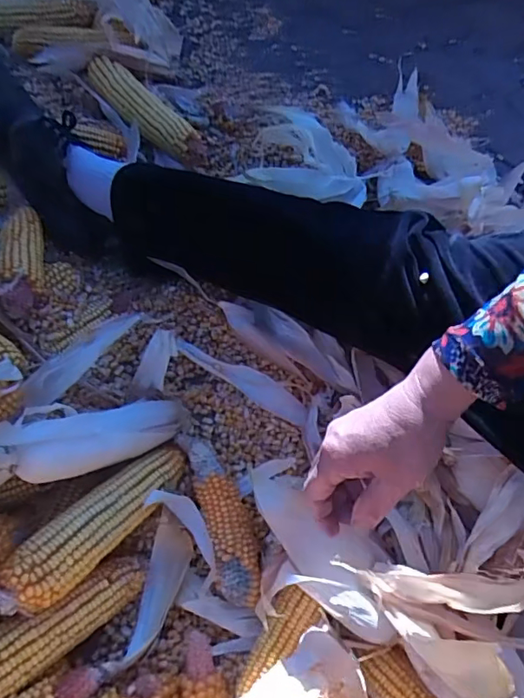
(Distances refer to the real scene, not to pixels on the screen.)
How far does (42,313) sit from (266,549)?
360 mm

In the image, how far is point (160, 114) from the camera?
30.39 inches

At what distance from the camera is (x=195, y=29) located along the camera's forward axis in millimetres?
1015

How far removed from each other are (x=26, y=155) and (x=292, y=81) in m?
0.506

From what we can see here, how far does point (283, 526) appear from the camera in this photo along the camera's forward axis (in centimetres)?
50.2

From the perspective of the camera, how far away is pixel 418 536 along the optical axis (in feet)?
1.694

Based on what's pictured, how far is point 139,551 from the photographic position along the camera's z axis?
546mm

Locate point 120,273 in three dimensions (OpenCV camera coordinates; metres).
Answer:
(-0.185, -0.098, 0.705)

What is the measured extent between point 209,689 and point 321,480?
234 mm

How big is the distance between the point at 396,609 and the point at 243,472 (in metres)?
0.216

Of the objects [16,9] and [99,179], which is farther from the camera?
[16,9]

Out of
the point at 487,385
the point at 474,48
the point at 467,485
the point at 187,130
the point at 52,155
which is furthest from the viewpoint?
the point at 474,48

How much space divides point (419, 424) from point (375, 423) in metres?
0.030

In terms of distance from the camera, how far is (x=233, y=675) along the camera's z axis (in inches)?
19.84

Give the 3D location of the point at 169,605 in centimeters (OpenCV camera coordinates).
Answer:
(-9.0, 25.1, 52.0)

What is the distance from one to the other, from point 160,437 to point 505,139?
2.503ft

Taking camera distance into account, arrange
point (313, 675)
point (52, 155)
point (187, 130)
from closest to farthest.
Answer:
point (313, 675)
point (52, 155)
point (187, 130)

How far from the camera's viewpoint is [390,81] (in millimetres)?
932

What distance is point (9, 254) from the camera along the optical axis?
59.6 centimetres

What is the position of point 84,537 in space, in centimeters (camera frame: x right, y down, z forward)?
(-15.5, 16.5, 47.0)

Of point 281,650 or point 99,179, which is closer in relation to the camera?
point 281,650

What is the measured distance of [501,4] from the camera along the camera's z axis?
1.074 metres

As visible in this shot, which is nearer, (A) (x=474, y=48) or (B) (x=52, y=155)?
(B) (x=52, y=155)
